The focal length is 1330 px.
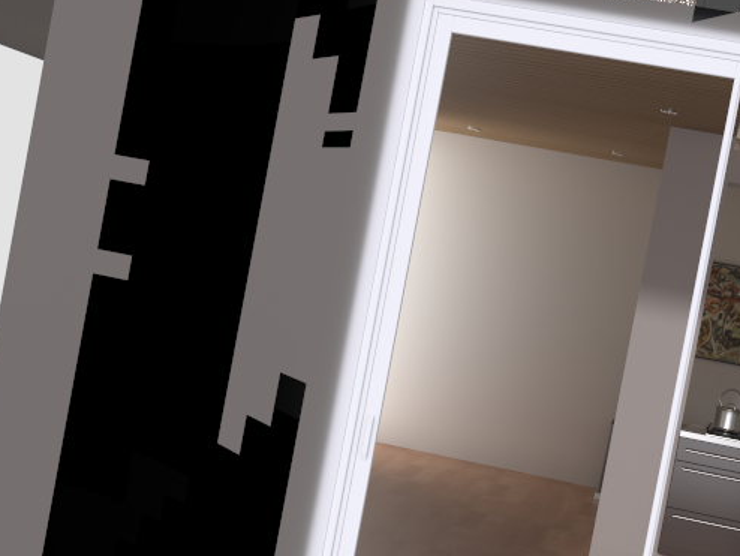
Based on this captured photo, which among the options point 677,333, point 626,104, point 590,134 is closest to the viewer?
point 626,104

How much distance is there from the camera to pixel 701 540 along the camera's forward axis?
25.6ft

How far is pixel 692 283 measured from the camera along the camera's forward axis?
26.0 ft

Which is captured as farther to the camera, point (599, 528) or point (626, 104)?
point (599, 528)

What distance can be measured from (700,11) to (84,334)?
2.54m

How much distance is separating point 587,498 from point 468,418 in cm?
133

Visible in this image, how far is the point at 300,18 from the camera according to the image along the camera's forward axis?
16.1 feet

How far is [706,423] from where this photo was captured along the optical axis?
35.2 feet

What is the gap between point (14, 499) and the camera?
5131 mm

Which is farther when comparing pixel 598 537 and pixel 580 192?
pixel 580 192

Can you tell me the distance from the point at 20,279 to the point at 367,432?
1451 millimetres

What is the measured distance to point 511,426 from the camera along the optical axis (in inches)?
437

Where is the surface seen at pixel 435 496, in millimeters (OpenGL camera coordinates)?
(458, -1532, -9285)

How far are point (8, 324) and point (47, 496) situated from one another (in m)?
0.67

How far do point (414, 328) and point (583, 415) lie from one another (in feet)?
5.28

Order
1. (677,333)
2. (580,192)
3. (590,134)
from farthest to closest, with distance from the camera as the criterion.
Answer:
(580,192) → (590,134) → (677,333)

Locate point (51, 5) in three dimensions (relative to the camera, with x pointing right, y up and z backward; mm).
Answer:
(-1872, 1611, -8060)

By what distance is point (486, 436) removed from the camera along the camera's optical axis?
11.1 metres

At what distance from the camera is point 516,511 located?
925 cm

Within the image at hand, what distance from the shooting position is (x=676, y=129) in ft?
26.1

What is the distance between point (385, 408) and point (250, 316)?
6.51 m

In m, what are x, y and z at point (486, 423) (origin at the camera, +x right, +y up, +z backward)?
(0.98, -1.23, -11.15)

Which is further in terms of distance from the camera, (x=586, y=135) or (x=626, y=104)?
(x=586, y=135)
